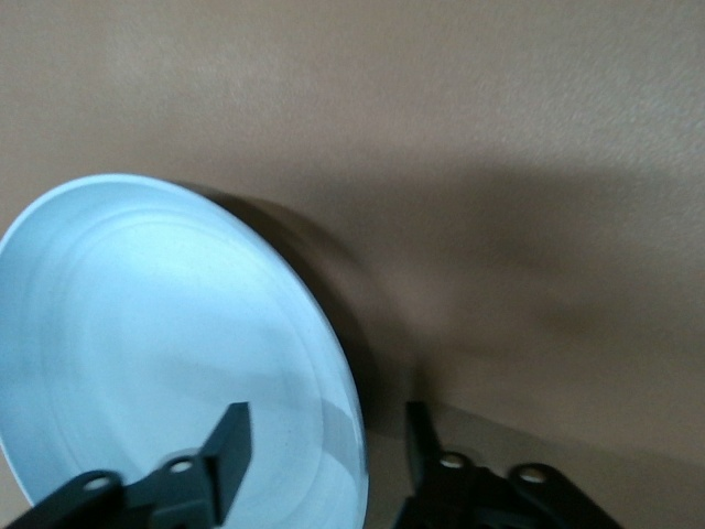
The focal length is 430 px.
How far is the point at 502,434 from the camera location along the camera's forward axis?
0.478 ft

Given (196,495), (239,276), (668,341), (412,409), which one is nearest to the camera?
(196,495)

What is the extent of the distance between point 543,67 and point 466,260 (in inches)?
2.39

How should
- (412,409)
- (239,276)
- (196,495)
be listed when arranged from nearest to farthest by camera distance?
1. (196,495)
2. (412,409)
3. (239,276)

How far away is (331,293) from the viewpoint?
163mm

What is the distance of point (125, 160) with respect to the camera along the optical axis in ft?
0.64

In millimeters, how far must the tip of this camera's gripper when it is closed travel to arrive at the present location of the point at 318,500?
34

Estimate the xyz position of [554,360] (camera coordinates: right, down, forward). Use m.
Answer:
(0.063, 0.030, 0.135)

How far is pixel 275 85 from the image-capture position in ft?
0.51

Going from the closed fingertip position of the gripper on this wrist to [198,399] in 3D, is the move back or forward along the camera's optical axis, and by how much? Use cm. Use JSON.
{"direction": "forward", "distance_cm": 3.0}

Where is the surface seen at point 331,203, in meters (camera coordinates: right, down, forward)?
(-0.009, -0.023, 0.156)

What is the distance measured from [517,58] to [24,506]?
365 millimetres

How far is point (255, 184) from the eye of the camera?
16.8 cm

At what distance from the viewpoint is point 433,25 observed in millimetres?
131

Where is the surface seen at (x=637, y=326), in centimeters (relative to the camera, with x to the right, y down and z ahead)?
(8.2, 1.8, 12.3)

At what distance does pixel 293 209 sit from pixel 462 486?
108 mm

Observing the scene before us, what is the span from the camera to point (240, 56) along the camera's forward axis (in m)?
0.16

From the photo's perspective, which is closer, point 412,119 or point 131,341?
point 412,119

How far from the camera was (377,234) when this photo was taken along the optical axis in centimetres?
15.1

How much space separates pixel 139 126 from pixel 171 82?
27 mm

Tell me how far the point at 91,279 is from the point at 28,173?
0.08m

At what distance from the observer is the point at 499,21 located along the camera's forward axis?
0.12 meters

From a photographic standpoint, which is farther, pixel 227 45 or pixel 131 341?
pixel 131 341

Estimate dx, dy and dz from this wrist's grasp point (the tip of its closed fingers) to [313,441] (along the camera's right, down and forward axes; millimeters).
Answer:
(-6, 11, 7)

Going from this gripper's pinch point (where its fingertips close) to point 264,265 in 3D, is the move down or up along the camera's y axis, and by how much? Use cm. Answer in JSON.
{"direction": "up", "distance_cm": 6.0}

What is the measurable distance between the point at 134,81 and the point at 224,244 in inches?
3.30
